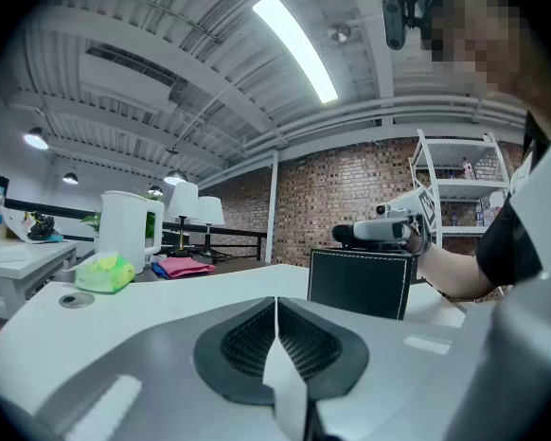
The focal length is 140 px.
<question>Based on this photo, what's the distance between the spot at x=306, y=261 and the holder at pixel x=361, y=284? Use a full sentence.</question>
<answer>A string stretched from the spot at x=306, y=261 to the holder at pixel x=361, y=284 would measure 2.03m.</answer>
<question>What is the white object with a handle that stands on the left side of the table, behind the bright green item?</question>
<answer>It is a white electric kettle or pitcher.</answer>
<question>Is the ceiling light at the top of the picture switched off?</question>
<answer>No, the ceiling light is switched on.</answer>
<question>Of the spot at x=373, y=237 and the spot at x=337, y=187, which one is farther from the camera? Use a full sentence.</question>
<answer>Of the spot at x=337, y=187 and the spot at x=373, y=237, the camera is farther from the spot at x=337, y=187.</answer>
<question>Is the spot at x=306, y=261 less than 4.2m away from where the picture was taken? Yes or no?</question>
<answer>yes</answer>
<question>Find which of the spot at x=293, y=179 and the holder at pixel x=361, y=284 lies farther from the camera. Use a full sentence.</question>
<answer>Of the spot at x=293, y=179 and the holder at pixel x=361, y=284, the one farther from the camera is the spot at x=293, y=179.</answer>
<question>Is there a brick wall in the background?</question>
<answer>Yes, there is.</answer>
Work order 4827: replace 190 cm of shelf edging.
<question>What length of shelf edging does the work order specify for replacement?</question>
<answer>The work order specifies 190 cm of shelf edging.</answer>
